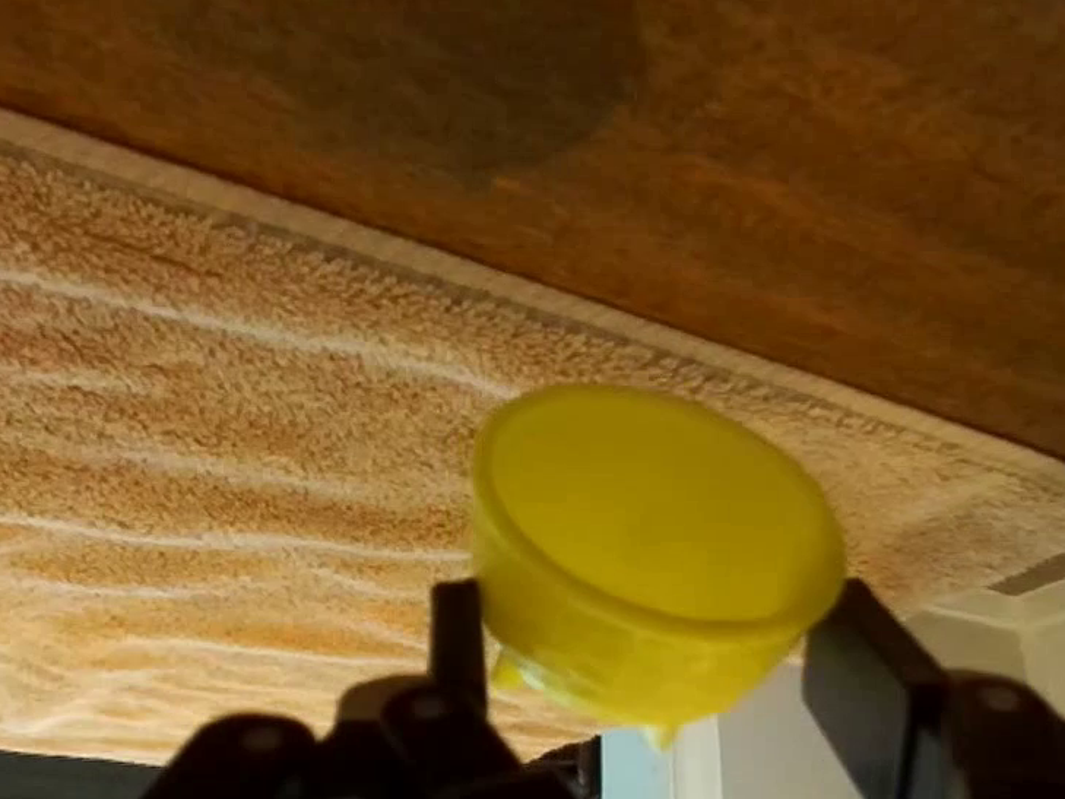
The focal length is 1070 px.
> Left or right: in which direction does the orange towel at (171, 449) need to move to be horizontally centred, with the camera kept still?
Right.
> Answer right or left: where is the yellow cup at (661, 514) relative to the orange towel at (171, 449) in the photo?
Right.
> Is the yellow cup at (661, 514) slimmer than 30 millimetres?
No.
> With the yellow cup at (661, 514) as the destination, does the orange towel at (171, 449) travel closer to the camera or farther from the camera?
Closer.
